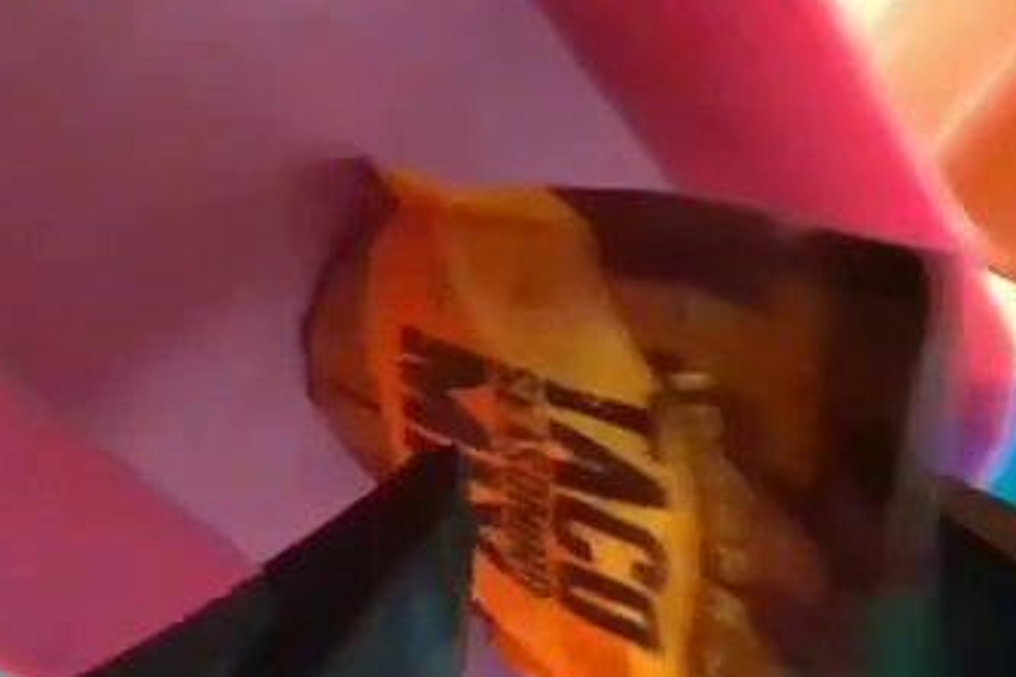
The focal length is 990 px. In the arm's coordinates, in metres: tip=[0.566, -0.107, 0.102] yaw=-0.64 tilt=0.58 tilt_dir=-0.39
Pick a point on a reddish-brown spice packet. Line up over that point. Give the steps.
Reddish-brown spice packet: at (633, 501)
Going straight down, the gripper lands at: (394, 333)
Offset right in the image ~ -0.006 m, ignoring height (the point only appears right of the landing spot because of the viewpoint)
Offset up in the image ~ -0.001 m
Image right, in the arm's axes = (cos(yaw), sin(yaw)) = (cos(-0.64), sin(-0.64)) = (0.802, -0.597)
Image up, in the arm's axes = (-sin(yaw), cos(yaw)) = (0.597, 0.802)
Move = offset right * image right + offset up * image up = -0.006 * (0.802, -0.597) + (-0.001) * (0.597, 0.802) = (-0.005, 0.003) m
New position = tip + move = (0.566, -0.107) + (-0.005, 0.003) = (0.561, -0.104) m
Distance to move = sqrt((-0.005)**2 + 0.003**2) = 0.006 m
Lined up already (within 0.02 m)? 0.006 < 0.02, so yes
